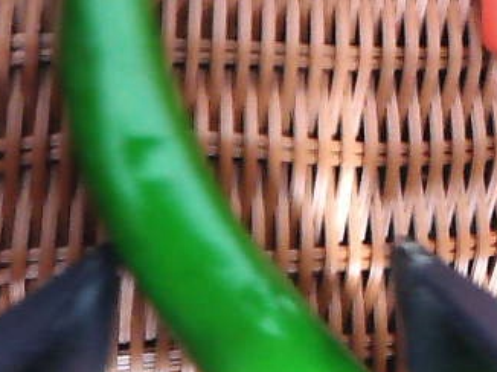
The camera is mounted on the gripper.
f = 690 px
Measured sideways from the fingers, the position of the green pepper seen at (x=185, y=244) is 0.012 m left.
